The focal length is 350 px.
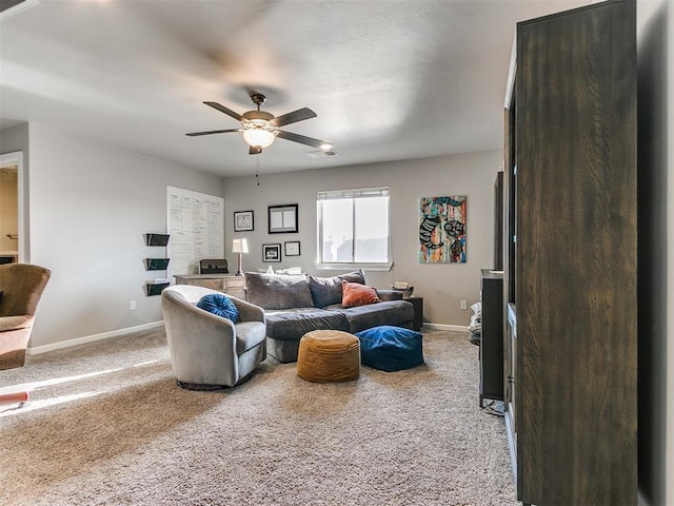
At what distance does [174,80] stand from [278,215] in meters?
3.49

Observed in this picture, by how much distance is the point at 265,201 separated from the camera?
633cm

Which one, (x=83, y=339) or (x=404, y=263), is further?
(x=404, y=263)

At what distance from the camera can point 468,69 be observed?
2.64 m

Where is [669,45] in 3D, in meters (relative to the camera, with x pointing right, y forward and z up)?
(1.11, 1.18, 0.69)

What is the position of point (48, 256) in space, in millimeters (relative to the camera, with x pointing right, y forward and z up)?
(-3199, 3936, -41)

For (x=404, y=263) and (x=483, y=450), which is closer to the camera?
(x=483, y=450)

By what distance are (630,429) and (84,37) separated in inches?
135

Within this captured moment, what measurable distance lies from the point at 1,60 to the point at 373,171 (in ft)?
13.9

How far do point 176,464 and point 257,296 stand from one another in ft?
8.72

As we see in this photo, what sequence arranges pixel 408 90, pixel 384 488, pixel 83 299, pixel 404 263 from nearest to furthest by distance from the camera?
pixel 384 488, pixel 408 90, pixel 83 299, pixel 404 263

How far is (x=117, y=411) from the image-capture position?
245 centimetres

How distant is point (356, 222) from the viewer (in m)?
5.73

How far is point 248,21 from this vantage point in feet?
6.80

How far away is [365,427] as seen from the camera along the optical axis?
2.22 metres

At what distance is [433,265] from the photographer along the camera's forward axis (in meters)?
5.20

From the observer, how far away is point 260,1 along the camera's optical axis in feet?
6.24

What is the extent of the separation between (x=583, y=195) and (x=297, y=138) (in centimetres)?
245

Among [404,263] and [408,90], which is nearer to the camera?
[408,90]

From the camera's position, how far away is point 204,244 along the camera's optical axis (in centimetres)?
616

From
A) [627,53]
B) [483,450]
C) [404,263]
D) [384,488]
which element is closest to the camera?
[627,53]

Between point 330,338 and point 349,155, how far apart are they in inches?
116

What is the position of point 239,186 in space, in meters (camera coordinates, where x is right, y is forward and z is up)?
(-1.80, 6.55, 1.24)
